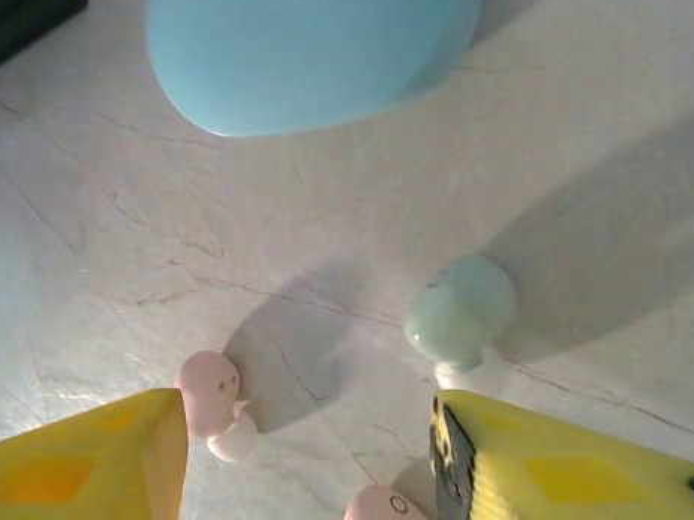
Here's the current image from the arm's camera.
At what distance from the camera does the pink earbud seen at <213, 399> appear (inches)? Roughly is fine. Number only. 5
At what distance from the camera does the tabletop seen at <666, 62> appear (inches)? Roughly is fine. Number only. 4
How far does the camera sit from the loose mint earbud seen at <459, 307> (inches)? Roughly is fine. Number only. 4
